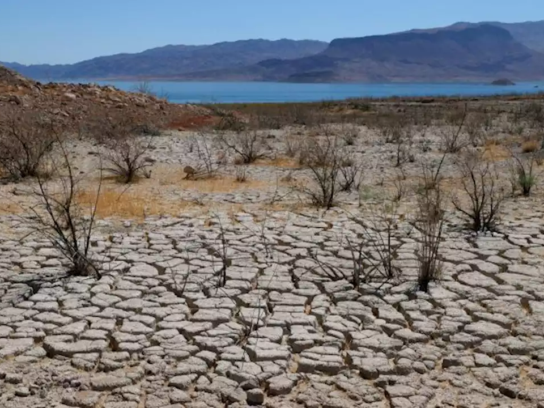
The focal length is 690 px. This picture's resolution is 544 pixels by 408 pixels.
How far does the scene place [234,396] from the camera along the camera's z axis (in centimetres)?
392

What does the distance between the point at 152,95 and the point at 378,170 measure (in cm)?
1541

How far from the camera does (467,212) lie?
8408mm

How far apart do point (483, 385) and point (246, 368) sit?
142 centimetres

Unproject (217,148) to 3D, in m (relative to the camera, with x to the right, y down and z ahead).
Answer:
(-1.30, -1.33, 16.43)

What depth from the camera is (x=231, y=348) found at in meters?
4.50

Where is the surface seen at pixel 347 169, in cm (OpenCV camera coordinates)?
(138, -62, 1247)

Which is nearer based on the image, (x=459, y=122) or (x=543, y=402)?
(x=543, y=402)

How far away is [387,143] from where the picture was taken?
17.3 metres

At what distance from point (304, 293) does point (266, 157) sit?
29.6 ft

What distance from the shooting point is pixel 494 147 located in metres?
16.5

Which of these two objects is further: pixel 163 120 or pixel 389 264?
pixel 163 120

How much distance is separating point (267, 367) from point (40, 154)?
820 cm

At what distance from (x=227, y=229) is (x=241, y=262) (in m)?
1.33

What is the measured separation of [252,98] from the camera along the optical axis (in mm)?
77469

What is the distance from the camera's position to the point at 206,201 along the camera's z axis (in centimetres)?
940

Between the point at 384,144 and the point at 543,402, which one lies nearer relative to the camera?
the point at 543,402

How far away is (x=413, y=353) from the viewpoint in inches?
174

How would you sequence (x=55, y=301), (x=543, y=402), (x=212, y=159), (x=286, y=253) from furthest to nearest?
(x=212, y=159)
(x=286, y=253)
(x=55, y=301)
(x=543, y=402)

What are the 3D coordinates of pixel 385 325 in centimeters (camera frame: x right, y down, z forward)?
(81, 86, 486)

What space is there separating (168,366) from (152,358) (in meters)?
0.15

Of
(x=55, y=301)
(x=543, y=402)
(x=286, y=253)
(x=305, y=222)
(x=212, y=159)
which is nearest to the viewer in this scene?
(x=543, y=402)

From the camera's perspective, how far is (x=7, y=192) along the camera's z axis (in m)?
9.91
